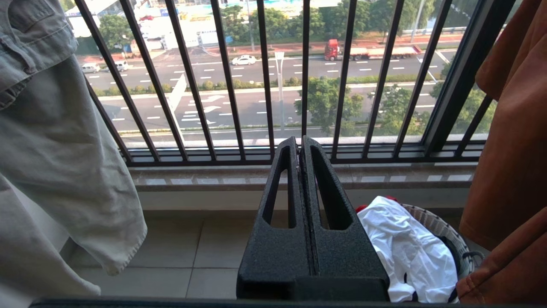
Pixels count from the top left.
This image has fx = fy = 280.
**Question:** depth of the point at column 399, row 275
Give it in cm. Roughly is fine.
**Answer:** I'd say 69 centimetres.

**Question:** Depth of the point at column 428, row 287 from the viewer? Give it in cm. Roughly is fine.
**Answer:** Depth: 67 centimetres.

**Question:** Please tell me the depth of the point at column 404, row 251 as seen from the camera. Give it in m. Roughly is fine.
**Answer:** Looks like 0.71 metres.

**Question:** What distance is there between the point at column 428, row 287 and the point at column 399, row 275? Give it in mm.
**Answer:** They're about 67 millimetres apart.

